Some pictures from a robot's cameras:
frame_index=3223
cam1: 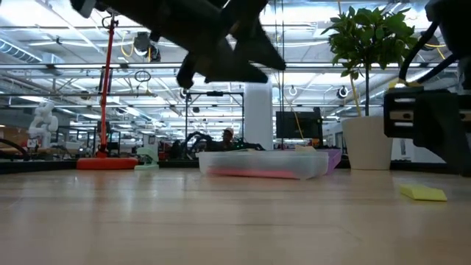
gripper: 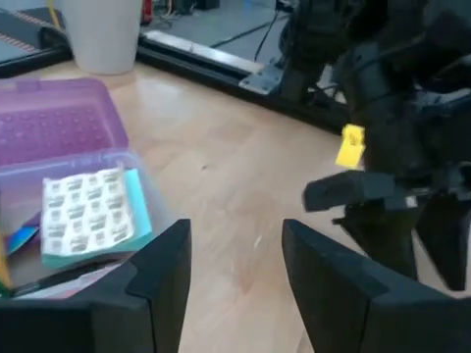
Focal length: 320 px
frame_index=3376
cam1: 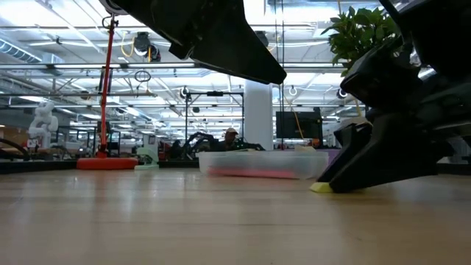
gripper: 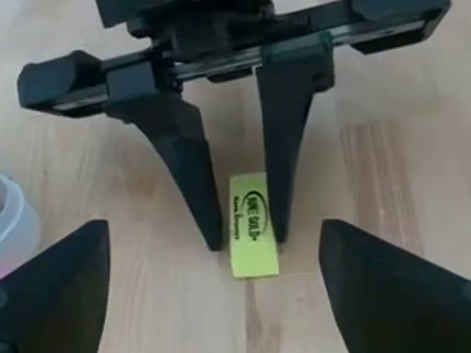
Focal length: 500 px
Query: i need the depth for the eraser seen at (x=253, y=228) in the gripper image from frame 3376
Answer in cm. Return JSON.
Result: {"estimate_cm": 22.2}
